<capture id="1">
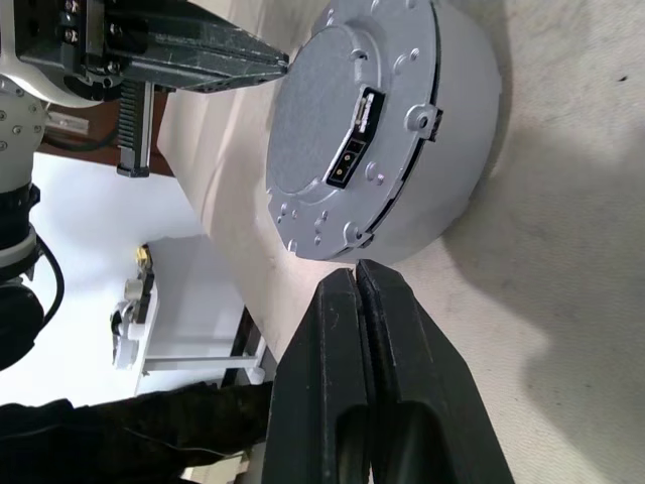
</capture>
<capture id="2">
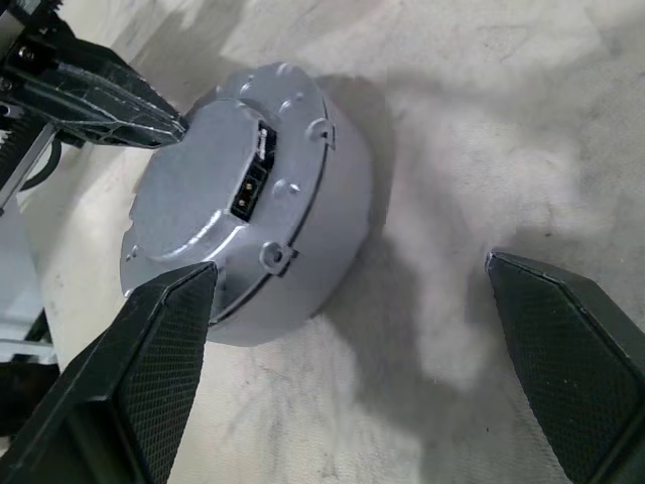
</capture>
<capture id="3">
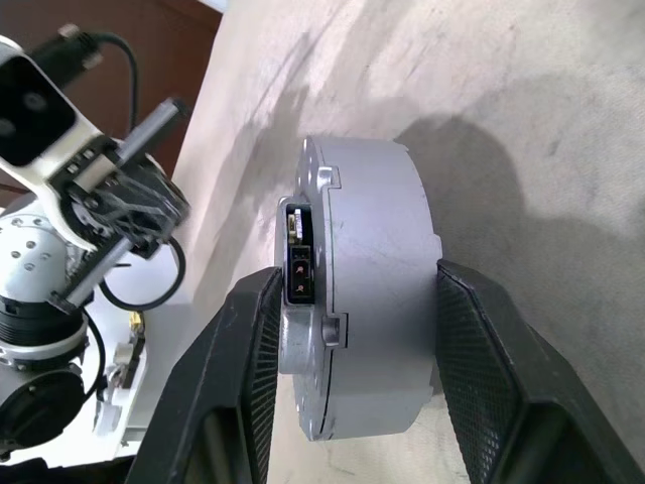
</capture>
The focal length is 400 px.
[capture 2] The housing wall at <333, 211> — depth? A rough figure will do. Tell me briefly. 4 inches or so.
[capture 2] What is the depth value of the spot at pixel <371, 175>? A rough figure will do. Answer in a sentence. It's about 5 inches away.
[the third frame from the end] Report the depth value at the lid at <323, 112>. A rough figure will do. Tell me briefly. About 5 inches.
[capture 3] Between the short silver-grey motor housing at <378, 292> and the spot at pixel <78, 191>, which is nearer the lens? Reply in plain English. The short silver-grey motor housing at <378, 292>, by the look of it.
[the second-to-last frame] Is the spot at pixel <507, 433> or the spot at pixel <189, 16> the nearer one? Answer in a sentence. The spot at pixel <507, 433> is closest.
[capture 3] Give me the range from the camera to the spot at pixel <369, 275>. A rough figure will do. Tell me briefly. 3 inches or so.
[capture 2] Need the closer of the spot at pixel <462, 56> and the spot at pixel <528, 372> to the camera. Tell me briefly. the spot at pixel <528, 372>
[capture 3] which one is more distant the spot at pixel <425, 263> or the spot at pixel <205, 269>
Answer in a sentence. The spot at pixel <205, 269> is deeper.
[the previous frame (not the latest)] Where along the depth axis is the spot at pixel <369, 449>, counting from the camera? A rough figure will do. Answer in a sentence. I'd estimate 4 inches.
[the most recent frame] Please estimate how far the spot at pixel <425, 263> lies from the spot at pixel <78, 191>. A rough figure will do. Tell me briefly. ~6 inches
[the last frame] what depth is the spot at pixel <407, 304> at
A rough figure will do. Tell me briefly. 3 inches.
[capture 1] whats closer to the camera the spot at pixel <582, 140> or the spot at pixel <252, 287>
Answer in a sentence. The spot at pixel <582, 140> is nearer the lens.
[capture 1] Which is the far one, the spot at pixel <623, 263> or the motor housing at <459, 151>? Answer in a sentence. The farther one is the motor housing at <459, 151>.
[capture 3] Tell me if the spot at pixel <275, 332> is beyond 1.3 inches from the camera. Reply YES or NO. YES
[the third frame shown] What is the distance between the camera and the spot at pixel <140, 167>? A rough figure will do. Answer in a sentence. I'd estimate 7 inches.
